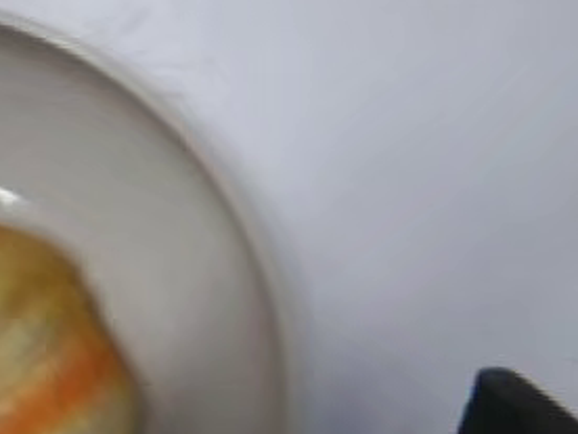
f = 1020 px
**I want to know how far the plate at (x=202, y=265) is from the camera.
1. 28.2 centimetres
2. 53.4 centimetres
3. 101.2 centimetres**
1

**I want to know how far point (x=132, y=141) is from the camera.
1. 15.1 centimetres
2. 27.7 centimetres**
2

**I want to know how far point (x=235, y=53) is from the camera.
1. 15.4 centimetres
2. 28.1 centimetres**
2

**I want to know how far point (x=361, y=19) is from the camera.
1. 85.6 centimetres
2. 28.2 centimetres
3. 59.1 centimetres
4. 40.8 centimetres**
2

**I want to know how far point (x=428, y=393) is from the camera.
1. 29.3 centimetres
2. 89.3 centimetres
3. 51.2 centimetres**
1

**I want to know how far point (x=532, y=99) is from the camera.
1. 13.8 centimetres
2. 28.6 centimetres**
2

